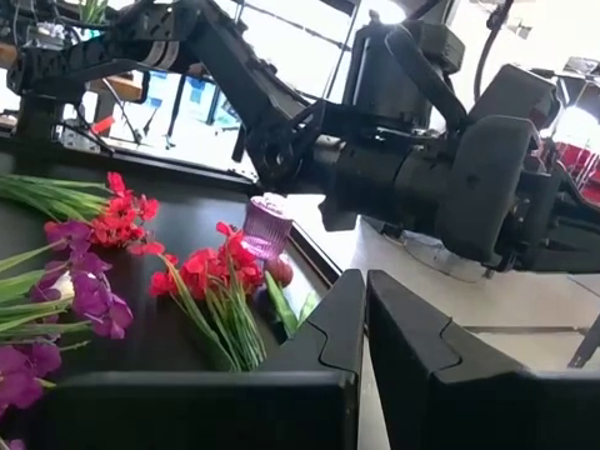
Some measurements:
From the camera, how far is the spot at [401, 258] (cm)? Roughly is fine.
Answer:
approximately 325 centimetres
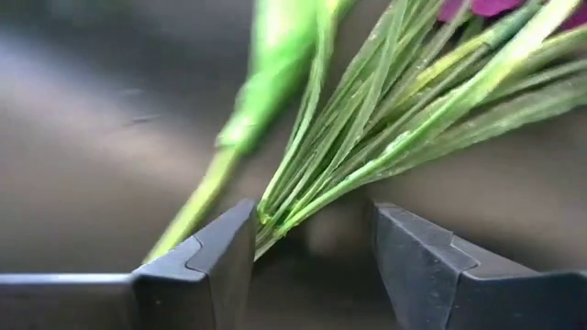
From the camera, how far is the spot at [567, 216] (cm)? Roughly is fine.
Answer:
approximately 10 centimetres
